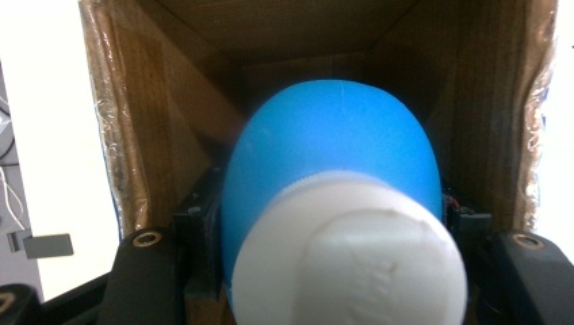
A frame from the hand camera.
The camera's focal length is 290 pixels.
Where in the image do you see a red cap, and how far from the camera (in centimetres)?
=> no red cap visible
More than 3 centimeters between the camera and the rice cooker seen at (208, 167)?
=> not visible
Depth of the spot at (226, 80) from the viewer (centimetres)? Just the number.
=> 17.1
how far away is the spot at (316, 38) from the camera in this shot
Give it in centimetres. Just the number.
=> 16.5
